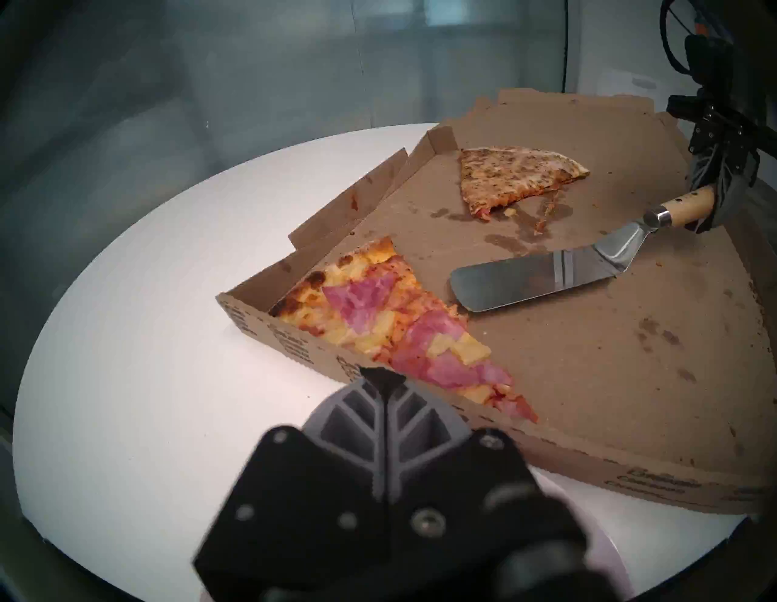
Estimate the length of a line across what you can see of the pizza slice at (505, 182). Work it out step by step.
Actual size ≈ 15.0 cm
Edge pixels: (460, 185), (573, 180)
Apparent size = √((573 - 460)² + (185 - 180)²) = 113 px
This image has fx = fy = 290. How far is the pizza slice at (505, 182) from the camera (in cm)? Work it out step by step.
Distance from the camera = focal length × actual size / apparent size = 290 × 15.0 / 113 = 38.5 cm
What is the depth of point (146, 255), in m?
0.382
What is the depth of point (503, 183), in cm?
35.4
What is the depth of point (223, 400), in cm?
20.2
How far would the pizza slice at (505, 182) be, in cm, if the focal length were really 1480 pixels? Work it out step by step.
Distance from the camera = focal length × actual size / apparent size = 1480 × 15.0 / 113 = 196.5 cm
